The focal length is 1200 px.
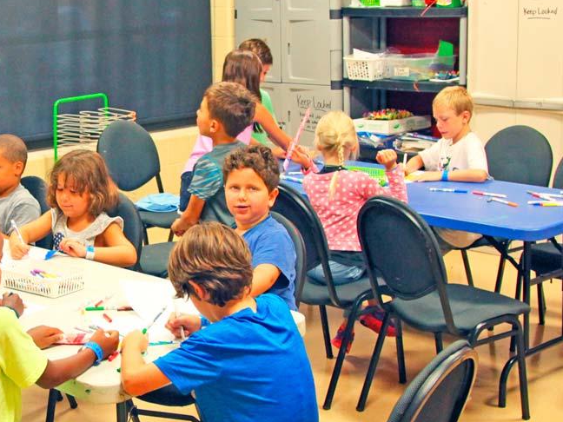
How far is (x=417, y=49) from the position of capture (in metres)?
7.26

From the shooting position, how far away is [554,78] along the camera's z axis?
20.5ft

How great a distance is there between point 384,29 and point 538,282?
2567mm

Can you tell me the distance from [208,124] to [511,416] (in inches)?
59.4

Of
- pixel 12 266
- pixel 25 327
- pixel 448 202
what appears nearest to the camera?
pixel 25 327

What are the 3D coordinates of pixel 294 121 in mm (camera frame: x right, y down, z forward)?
(73, -531, 7285)

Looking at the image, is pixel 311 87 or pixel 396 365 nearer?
pixel 396 365

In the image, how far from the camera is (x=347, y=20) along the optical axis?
6990mm

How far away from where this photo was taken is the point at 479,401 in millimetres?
4489

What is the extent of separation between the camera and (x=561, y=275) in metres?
4.91

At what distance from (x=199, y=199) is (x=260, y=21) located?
3080 millimetres

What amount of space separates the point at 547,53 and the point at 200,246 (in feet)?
13.2

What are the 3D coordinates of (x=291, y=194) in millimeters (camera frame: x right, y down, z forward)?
(31, -60, 4302)

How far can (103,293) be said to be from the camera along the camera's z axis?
338cm

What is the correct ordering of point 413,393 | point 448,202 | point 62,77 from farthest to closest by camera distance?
point 62,77 > point 448,202 > point 413,393

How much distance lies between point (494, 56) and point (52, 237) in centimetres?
316

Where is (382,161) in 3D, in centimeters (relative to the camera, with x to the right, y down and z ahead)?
(38, -19, 470)

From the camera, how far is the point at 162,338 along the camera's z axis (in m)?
2.98

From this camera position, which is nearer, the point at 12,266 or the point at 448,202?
the point at 12,266

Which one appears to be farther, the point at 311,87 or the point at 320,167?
the point at 311,87

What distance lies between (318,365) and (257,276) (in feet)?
4.84

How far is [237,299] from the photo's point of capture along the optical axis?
8.65 ft

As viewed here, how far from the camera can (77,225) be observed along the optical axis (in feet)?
13.0
